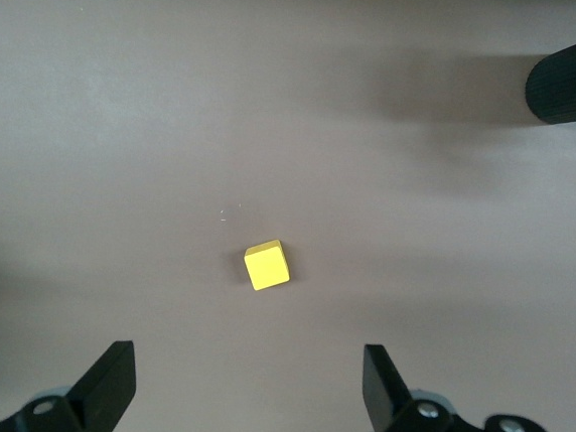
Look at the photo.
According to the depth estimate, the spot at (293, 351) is 58.8 cm from the camera.
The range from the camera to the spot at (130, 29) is 51.3 cm.
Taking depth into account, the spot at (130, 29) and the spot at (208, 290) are 37.7 cm apart.
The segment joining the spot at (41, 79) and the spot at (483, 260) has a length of 67.5 cm.
